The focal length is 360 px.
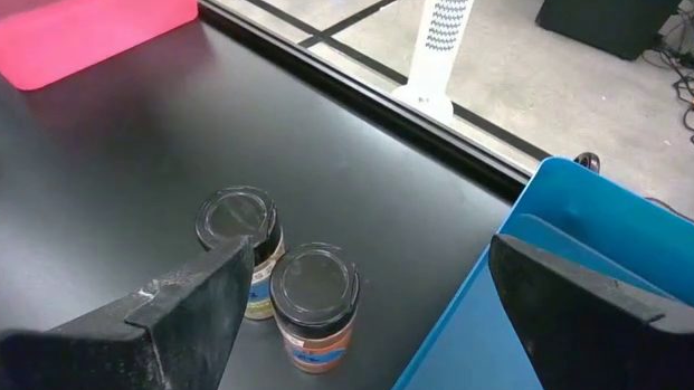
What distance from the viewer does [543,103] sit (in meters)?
1.786

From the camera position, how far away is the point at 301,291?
0.172 metres

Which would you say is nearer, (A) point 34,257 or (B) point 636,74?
(A) point 34,257

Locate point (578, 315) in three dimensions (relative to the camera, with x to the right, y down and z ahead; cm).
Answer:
(4.7, 2.4, 7.3)

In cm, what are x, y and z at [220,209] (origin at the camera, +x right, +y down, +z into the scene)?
(-6.8, 0.8, 19.7)

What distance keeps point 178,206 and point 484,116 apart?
164.2cm

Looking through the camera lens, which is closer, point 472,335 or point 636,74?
point 472,335

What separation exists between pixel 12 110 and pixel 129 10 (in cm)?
16.5

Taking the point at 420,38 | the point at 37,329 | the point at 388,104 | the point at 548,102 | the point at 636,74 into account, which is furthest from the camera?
the point at 636,74

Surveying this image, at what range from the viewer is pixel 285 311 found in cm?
16.8

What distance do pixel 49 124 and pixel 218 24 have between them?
0.240 metres

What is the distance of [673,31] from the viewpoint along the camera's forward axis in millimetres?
2031

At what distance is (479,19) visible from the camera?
2249 millimetres

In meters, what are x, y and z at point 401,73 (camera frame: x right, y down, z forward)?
(0.277, -0.615, 1.839)

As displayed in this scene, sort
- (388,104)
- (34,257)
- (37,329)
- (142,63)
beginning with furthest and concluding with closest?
(142,63), (388,104), (34,257), (37,329)

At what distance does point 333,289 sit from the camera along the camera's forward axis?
0.174 metres

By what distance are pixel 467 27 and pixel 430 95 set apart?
92.4 centimetres

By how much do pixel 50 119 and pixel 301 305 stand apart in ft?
1.230

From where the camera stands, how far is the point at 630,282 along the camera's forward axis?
29.8 cm

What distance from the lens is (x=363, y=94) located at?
39.9 cm

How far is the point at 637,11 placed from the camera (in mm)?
1886

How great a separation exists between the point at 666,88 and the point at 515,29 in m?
0.851

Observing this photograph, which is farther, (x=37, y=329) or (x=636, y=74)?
(x=636, y=74)
